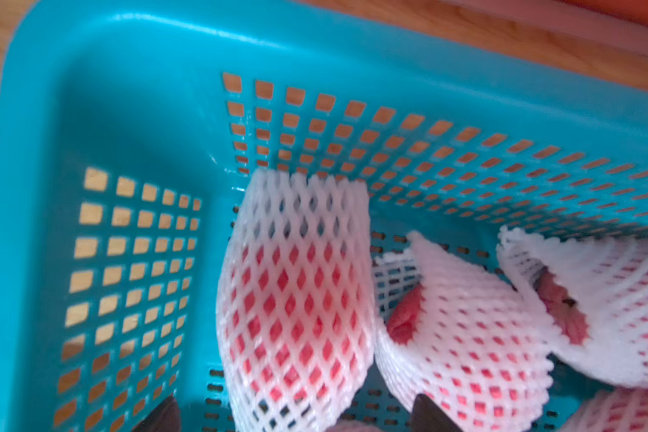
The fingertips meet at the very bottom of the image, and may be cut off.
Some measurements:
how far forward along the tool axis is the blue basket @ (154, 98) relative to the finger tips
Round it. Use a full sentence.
The gripper's remaining advance to be level with the blue basket is 2 inches.
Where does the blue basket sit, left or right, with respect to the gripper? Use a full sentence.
In this image, the blue basket sits on the gripper's left.
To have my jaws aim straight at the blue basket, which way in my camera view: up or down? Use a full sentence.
The gripper, to aim squarely at the blue basket, must move in the image up.
